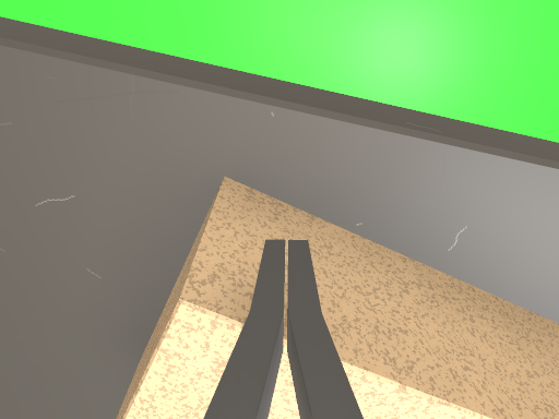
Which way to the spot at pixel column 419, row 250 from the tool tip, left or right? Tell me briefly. Right, judging by the image.
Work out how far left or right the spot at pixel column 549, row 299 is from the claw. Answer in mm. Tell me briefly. About 109 millimetres right, I think.
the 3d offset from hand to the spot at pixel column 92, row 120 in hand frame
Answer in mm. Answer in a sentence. Head 69 millimetres left, 19 millimetres up and 54 millimetres forward.
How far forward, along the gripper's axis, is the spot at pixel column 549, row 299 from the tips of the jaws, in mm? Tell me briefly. Roughly 48 millimetres.
